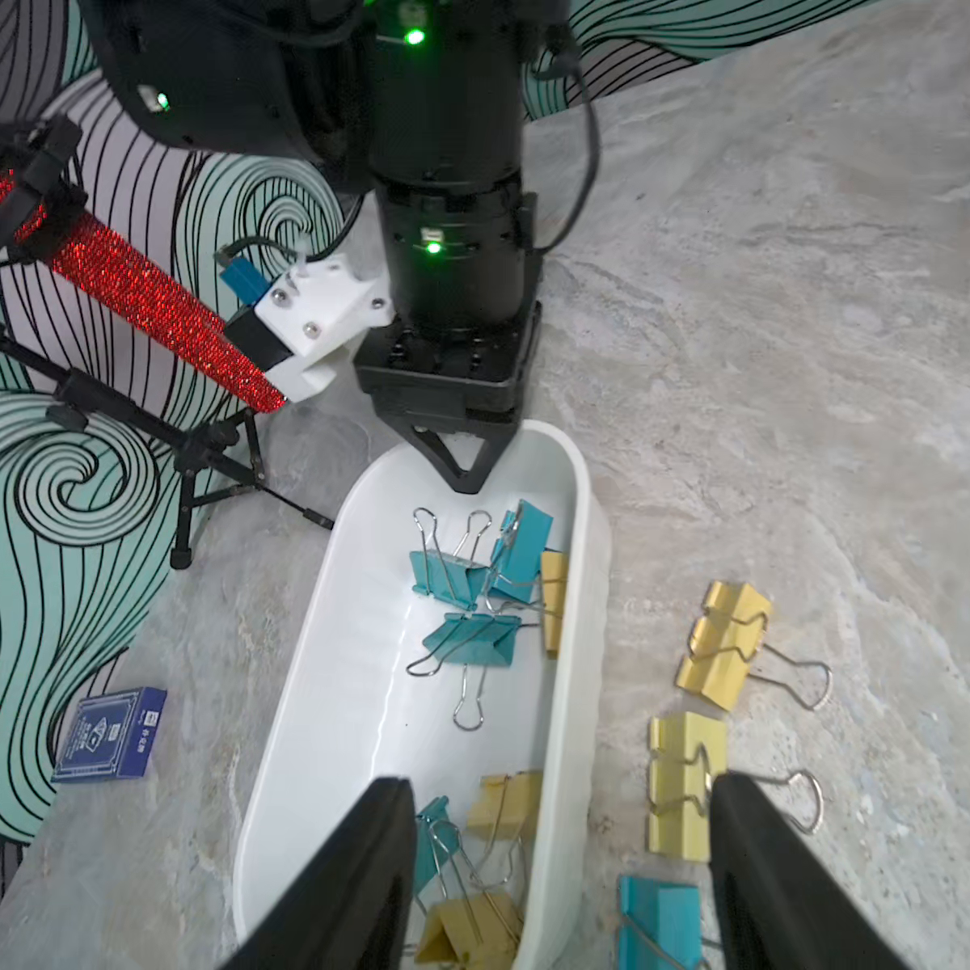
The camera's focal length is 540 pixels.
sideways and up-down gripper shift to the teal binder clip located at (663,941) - right: 4 cm and down: 14 cm
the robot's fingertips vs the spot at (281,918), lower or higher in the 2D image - higher
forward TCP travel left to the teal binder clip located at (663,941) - 5 cm
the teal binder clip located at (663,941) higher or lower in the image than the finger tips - lower
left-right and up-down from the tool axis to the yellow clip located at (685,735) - right: 5 cm and down: 10 cm
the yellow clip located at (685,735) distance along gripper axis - 10 cm
